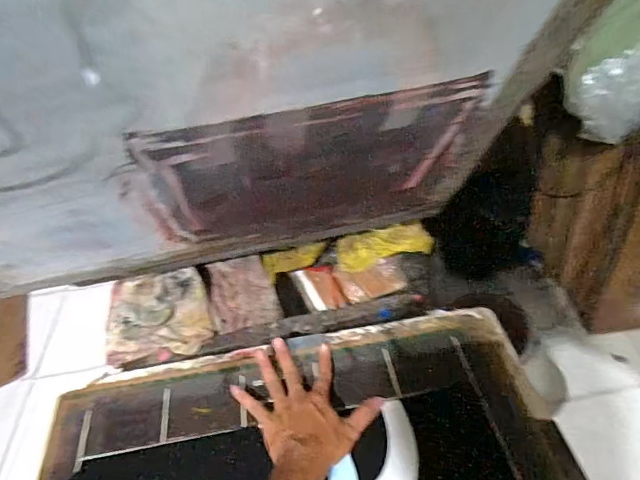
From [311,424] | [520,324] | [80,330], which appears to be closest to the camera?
[311,424]

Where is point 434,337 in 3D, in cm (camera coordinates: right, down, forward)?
(16.3, 13.9, 61.2)

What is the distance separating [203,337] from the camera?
67.0 centimetres

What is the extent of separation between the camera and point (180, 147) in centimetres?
30.3

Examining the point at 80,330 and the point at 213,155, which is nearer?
the point at 213,155

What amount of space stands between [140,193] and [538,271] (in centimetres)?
133.6

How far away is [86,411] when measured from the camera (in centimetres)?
56.3

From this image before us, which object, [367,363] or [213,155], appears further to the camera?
[367,363]

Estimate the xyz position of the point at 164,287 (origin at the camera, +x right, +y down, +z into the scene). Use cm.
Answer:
(-23.8, 7.2, 65.2)

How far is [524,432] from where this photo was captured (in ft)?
1.681

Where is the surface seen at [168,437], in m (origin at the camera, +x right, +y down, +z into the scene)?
(-0.192, 0.250, 0.541)

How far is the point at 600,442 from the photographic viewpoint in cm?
118.6

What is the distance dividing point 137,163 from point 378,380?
0.415 m

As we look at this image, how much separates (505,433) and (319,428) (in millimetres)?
230

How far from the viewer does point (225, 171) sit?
34.6 centimetres

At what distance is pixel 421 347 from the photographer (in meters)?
0.601

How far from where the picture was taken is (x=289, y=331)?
695 millimetres

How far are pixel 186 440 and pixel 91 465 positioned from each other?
11.2 cm

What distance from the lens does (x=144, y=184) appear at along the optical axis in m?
0.344

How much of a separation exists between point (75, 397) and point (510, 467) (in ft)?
1.831

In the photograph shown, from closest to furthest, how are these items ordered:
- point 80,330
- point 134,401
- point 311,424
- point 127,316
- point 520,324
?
point 311,424 → point 134,401 → point 127,316 → point 520,324 → point 80,330

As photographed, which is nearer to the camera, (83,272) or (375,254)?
(83,272)

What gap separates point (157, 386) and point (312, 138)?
0.437m
